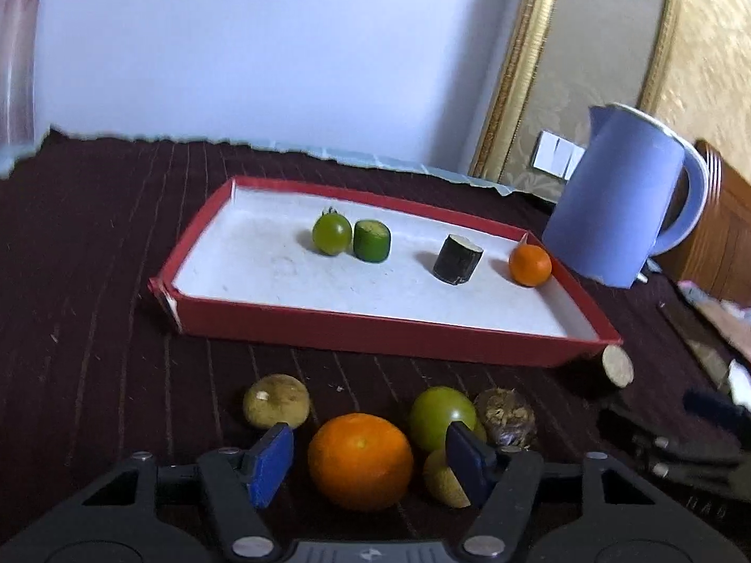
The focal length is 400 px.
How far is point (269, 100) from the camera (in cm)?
76.5
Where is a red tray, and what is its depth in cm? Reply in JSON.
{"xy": [243, 274], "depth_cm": 26.9}
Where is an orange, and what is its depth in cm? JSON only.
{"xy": [360, 455], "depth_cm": 14.7}
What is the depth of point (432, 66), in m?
0.722
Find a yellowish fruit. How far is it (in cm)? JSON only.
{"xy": [442, 483], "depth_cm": 15.5}
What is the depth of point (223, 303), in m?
0.192
